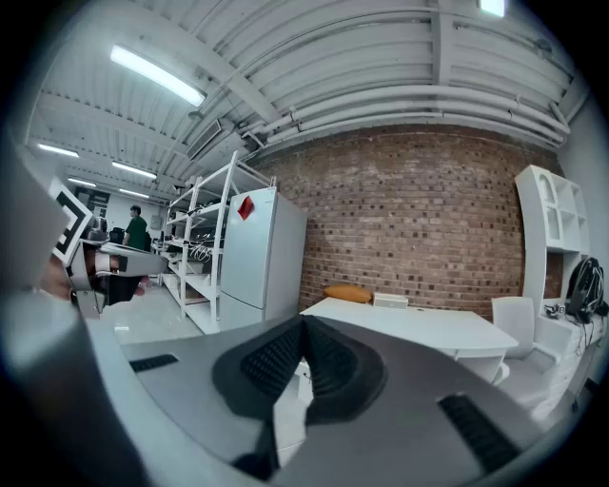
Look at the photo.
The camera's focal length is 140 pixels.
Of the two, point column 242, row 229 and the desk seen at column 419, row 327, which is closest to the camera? The desk seen at column 419, row 327
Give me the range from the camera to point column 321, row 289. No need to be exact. Approximately 137 centimeters
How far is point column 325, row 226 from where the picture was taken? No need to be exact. Approximately 142 centimeters
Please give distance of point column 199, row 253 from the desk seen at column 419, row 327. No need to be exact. Approximately 190 centimeters
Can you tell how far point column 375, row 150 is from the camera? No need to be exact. Approximately 126 centimeters
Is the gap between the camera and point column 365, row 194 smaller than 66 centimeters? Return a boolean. False
